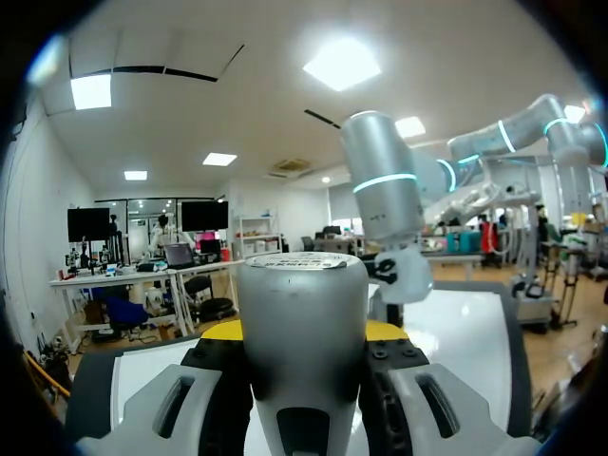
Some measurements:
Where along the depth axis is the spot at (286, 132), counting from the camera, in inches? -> Estimated at 116.7 in.
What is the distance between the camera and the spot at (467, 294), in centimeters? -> About 49.6 cm from the camera.
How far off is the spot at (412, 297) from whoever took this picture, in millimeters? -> Depth: 233 mm.
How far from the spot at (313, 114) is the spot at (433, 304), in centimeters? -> I'd say 274.9 cm.
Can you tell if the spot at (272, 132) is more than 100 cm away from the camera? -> Yes.
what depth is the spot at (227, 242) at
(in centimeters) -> Around 481.1 cm.
